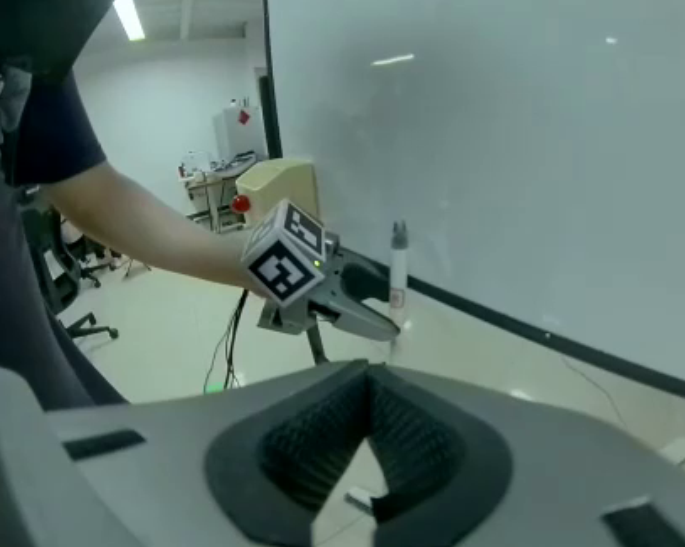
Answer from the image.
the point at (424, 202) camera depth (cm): 27.1
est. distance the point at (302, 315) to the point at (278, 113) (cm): 40.2
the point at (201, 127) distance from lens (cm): 323.5
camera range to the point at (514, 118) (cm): 15.7
